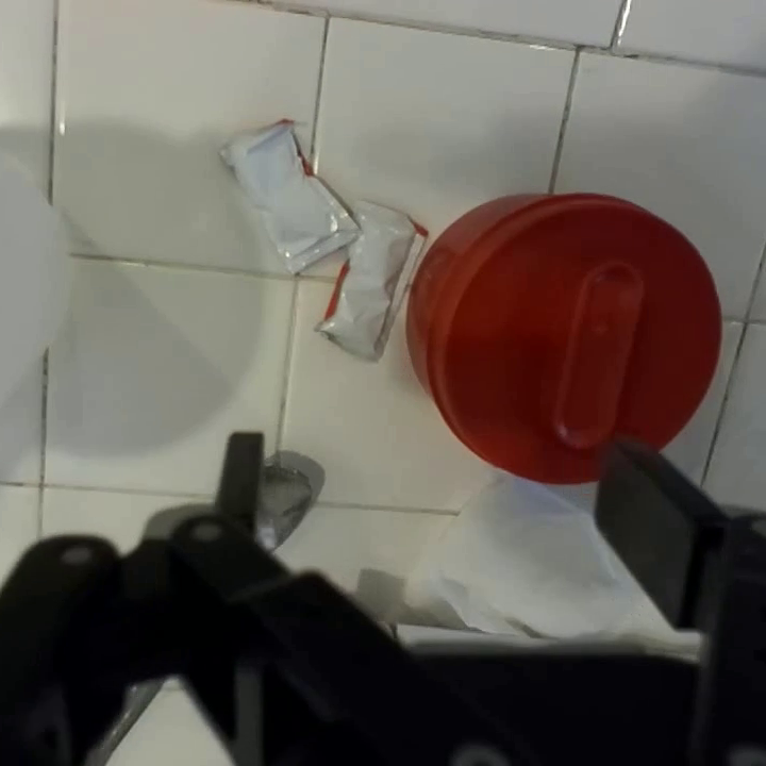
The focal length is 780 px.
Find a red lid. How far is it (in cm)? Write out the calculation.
Position in the image: (572, 342)
Opposite edges: (452, 427), (695, 250)
Span in pixels = sqrt((695 - 452)^2 + (427 - 250)^2) = 301 px
Physical span ≈ 11.5 cm
Distance = focal length * physical span / span in pixels = 780 * 11.5 / 301 = 29.8 cm
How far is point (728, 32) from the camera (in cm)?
34.3
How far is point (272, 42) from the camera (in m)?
0.327
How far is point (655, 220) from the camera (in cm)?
29.8
